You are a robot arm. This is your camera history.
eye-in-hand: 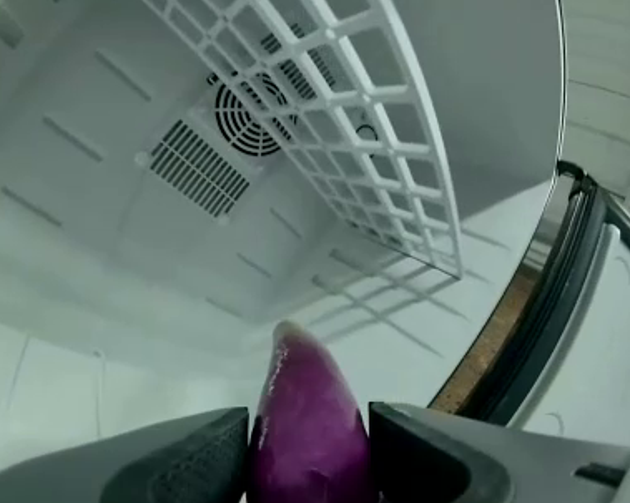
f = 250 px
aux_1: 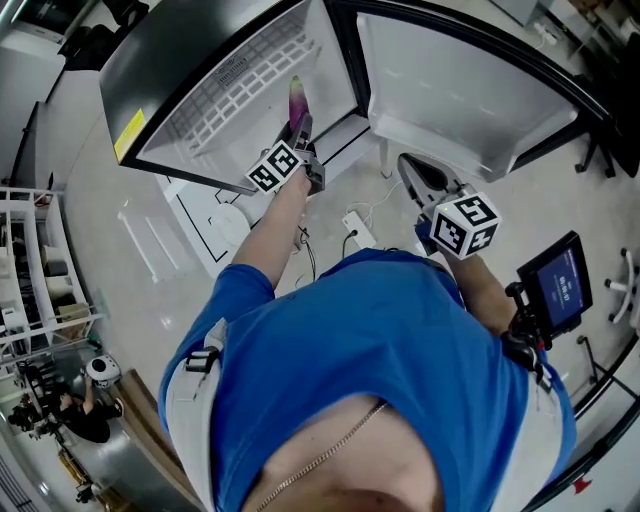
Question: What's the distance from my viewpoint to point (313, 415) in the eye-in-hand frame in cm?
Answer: The depth is 7.2 cm.

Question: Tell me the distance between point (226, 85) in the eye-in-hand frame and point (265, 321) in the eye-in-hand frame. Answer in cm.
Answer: About 25.9 cm apart.

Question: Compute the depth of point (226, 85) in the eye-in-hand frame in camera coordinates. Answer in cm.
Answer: Looks like 17.8 cm.

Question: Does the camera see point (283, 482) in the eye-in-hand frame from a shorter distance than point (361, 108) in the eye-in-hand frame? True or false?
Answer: True.

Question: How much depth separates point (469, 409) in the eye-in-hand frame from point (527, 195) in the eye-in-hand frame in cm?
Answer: Point (527, 195) in the eye-in-hand frame is 6.0 cm farther back.

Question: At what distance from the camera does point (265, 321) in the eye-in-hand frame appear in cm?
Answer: Approximately 31.1 cm.

